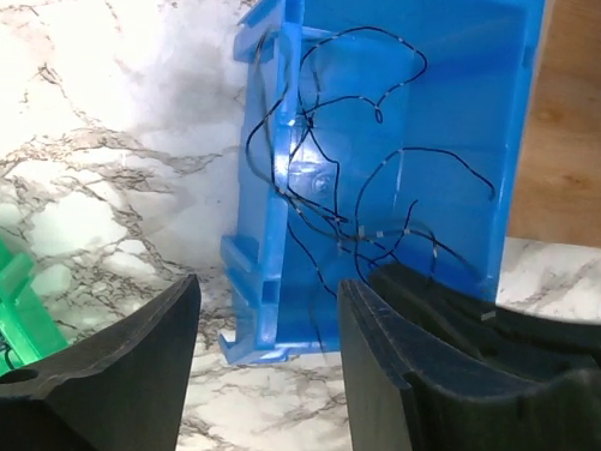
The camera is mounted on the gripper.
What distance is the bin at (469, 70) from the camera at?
roughly 11.7 inches
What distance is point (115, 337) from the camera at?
roughly 3.6 inches
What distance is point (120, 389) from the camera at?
roughly 2.9 inches
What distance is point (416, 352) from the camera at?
roughly 3.4 inches
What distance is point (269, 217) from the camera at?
roughly 9.1 inches
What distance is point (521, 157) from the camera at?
roughly 15.8 inches
